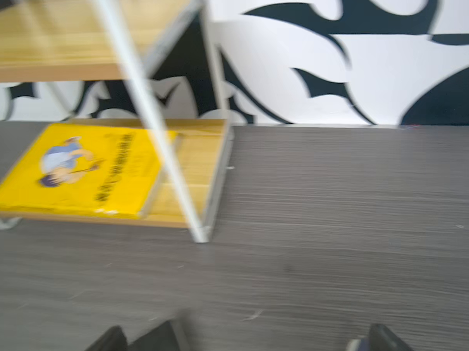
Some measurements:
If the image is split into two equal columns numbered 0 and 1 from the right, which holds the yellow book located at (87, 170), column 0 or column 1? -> Column 1.
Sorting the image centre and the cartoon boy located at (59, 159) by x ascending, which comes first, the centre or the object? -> The object.
